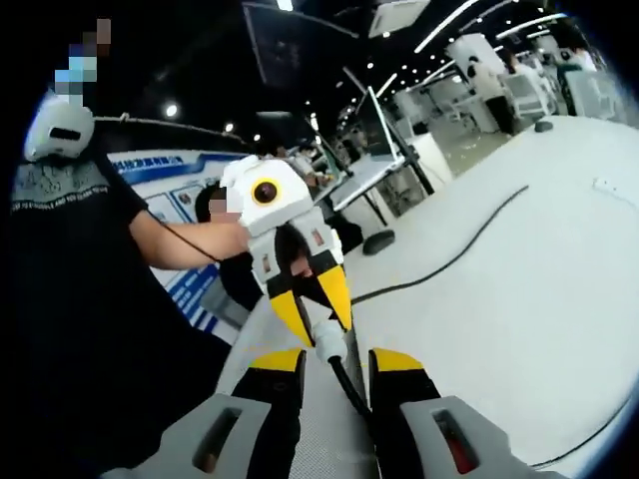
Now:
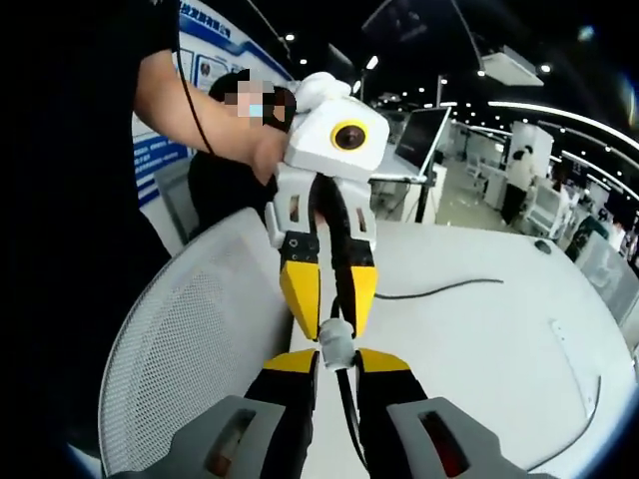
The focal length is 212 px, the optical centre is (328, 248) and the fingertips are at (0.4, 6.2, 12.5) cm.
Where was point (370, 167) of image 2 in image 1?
[299, 196]
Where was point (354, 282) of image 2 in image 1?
[323, 288]
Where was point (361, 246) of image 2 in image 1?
[322, 257]
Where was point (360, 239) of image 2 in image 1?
[320, 252]
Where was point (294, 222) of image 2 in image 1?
[268, 272]
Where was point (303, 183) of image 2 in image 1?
[268, 242]
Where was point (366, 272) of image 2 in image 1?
[331, 274]
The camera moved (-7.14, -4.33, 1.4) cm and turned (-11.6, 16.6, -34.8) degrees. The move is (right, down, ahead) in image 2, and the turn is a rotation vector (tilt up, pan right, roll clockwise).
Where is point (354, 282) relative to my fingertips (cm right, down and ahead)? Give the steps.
Match in image 1: (323, 288)
Lens distortion: small
Corrected for the turn = (323, 288) rotated by (11.6, -16.6, 34.8) degrees = (253, 219)
Disparity in x = 253 − 354 = -101 px
Pixels from centre = 253 − 328 = -75 px
Depth = (focal length × move right − pixels from centre × move ahead) ÷ disparity = (212 × (-7.14) − (-75) × 1.4) ÷ (-101) = (-1513.68 − (-105)) ÷ (-101) = -1408.68 ÷ (-101) = 13.9 cm
Right of the camera = (x − centre x) × depth ÷ focal length = (354 − 328) × 13.9 ÷ 212 = 1.7 cm
Down from the camera = (y − centre y) × depth ÷ focal length = (282 − 248) × 13.9 ÷ 212 = 2.2 cm
Offset = (right, down, depth) − fingertips = (1.7, 2.2, 13.9) − (0.4, 6.2, 12.5) = (1.3, -4.0, 1.4) cm
Between the fingers? no
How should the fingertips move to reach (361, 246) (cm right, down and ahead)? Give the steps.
Match in image 1: (322, 257)
Lens distortion: small
Corrected for the turn = (322, 257) rotated by (11.6, -16.6, 34.8) degrees = (270, 191)
Disparity in x = 270 − 361 = -91 px
Pixels from centre = 270 − 328 = -58 px
Depth = (focal length × move right − pixels from centre × move ahead) ÷ disparity = (212 × (-7.14) − (-58) × 1.4) ÷ (-91) = (-1513.68 − (-81.2)) ÷ (-91) = -1432.48 ÷ (-91) = 15.7 cm
Right of the camera = (x − centre x) × depth ÷ focal length = (361 − 328) × 15.7 ÷ 212 = 2.4 cm
Down from the camera = (y − centre y) × depth ÷ focal length = (246 − 248) × 15.7 ÷ 212 = -0.1 cm
Offset = (right, down, depth) − fingertips = (2.4, -0.1, 15.7) − (0.4, 6.2, 12.5) = (2.0, -6.3, 3.2) cm
Between the fingers? no
